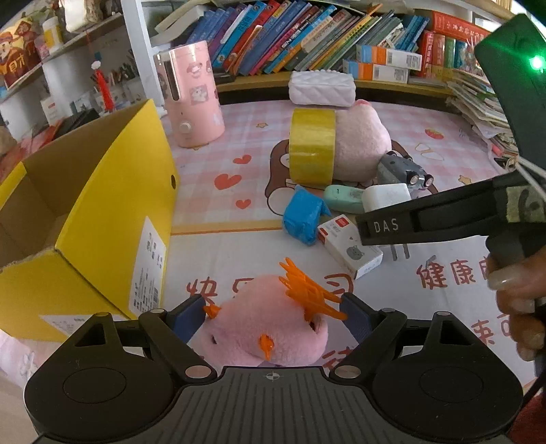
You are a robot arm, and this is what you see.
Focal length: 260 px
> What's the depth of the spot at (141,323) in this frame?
About 3.2 in
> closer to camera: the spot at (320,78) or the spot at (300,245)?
The spot at (300,245)
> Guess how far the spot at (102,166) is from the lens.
About 5.3 in
